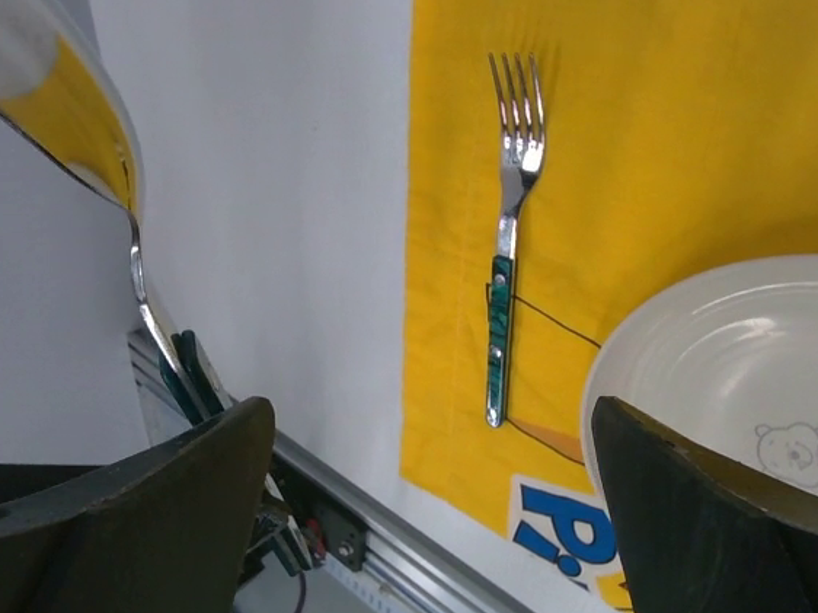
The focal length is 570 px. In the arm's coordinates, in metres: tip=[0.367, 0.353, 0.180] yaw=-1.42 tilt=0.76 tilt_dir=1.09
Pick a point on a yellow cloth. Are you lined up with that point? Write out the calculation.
Yellow cloth: pixel (728, 109)
Where the gripper would land if lowered vertically: (642, 252)
Gap right in the image ≈ 0.025 m
Gap up in the image ≈ 0.064 m
Image right, in the arm's axes = (cos(yaw), sin(yaw)) = (cos(-1.42), sin(-1.42)) = (0.150, -0.989)
Image up, in the arm's axes = (-sin(yaw), cos(yaw)) = (0.989, 0.150)
Move = gap right * image right + gap up * image up = 0.025 * (0.150, -0.989) + 0.064 * (0.989, 0.150) = (0.067, -0.015) m
Target = tip + move = (0.367, 0.353) + (0.067, -0.015) = (0.434, 0.338) m
Distance to move = sqrt(0.067^2 + (-0.015)^2) = 0.069 m
Lined up (within 0.02 m)? 0.069 >= 0.02, so no
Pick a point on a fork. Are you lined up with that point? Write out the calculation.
Fork: pixel (524, 130)
Where the gripper would land if lowered vertically: (642, 252)
Gap right in the image ≈ -0.064 m
Gap up in the image ≈ 0.048 m
Image right, in the arm's axes = (cos(yaw), sin(yaw)) = (cos(-1.42), sin(-1.42)) = (0.150, -0.989)
Image up, in the arm's axes = (-sin(yaw), cos(yaw)) = (0.989, 0.150)
Move = gap right * image right + gap up * image up = -0.064 * (0.150, -0.989) + 0.048 * (0.989, 0.150) = (0.038, 0.070) m
Target = tip + move = (0.367, 0.353) + (0.038, 0.070) = (0.405, 0.423) m
Distance to move = sqrt(0.038^2 + 0.070^2) = 0.080 m
Lined up (within 0.02 m)? 0.080 >= 0.02, so no
